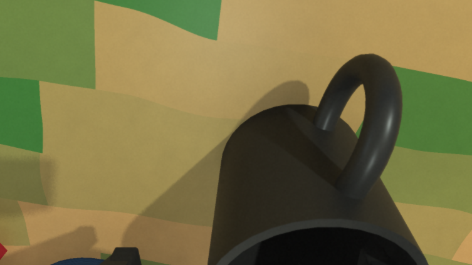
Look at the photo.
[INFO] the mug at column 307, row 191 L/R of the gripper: right
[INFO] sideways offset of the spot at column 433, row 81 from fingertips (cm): right: 8.4
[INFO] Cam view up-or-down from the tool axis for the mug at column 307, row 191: up
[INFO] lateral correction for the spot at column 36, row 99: left
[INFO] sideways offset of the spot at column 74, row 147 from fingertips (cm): left: 8.8
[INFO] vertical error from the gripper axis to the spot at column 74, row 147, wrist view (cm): up: 1.4
